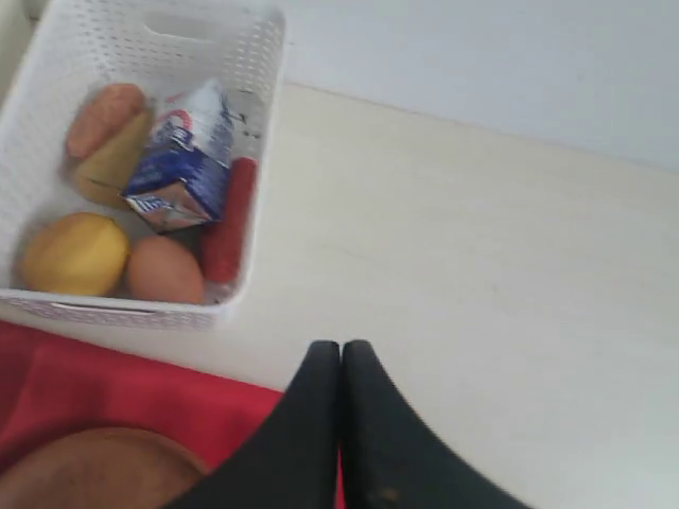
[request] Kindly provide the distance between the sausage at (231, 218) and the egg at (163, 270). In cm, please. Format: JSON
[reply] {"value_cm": 5.2}
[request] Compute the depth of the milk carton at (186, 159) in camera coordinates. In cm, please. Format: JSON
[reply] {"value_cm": 31.1}
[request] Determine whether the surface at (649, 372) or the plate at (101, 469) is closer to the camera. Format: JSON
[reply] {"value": "plate at (101, 469)"}
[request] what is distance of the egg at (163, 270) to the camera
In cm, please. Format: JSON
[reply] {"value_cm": 31.1}
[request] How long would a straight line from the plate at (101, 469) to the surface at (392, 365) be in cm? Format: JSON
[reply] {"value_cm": 18.2}
